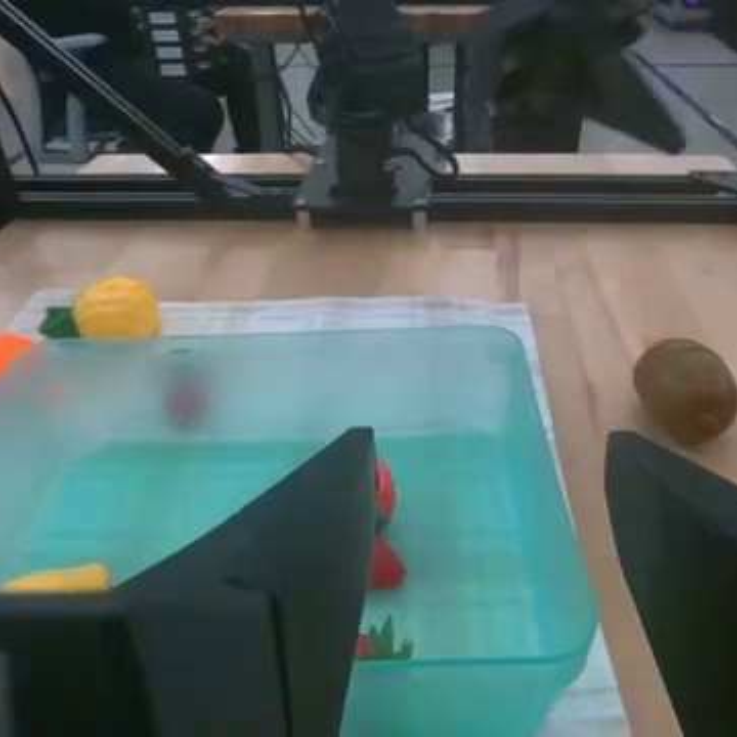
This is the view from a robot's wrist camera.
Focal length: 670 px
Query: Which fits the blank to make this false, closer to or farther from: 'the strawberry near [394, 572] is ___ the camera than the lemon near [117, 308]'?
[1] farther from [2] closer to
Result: 1
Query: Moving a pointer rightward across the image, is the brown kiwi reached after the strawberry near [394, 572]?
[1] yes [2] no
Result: 1
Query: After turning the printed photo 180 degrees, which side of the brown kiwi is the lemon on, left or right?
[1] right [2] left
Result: 1
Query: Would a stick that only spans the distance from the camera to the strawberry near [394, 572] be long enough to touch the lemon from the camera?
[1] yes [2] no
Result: 2
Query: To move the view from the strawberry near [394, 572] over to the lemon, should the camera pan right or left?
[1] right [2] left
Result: 2
